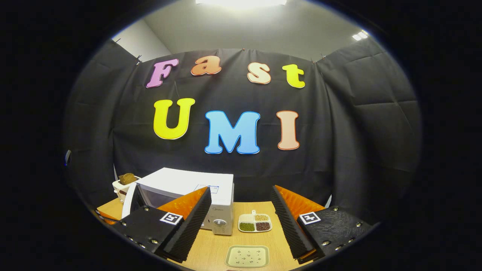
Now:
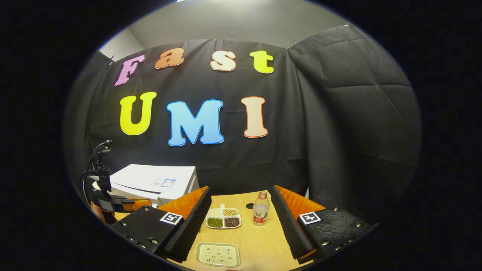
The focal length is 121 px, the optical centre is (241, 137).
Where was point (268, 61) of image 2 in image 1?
[299, 75]
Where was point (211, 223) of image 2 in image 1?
[243, 227]
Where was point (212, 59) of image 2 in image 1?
[248, 71]
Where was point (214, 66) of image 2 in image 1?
[251, 78]
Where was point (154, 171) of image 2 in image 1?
[192, 177]
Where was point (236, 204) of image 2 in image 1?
[266, 210]
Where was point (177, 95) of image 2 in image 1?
[215, 104]
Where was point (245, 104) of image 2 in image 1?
[280, 118]
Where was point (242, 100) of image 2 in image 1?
[277, 113]
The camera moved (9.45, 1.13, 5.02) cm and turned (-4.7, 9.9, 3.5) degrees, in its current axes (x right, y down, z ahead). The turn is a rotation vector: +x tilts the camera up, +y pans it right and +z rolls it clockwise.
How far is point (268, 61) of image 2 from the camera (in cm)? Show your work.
In image 1: (299, 75)
Lens distortion: too large to triangulate
Estimated depth: about 78.2 cm
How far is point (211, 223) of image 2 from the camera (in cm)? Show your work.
In image 1: (243, 227)
Lens distortion: too large to triangulate
Estimated depth: about 38.9 cm
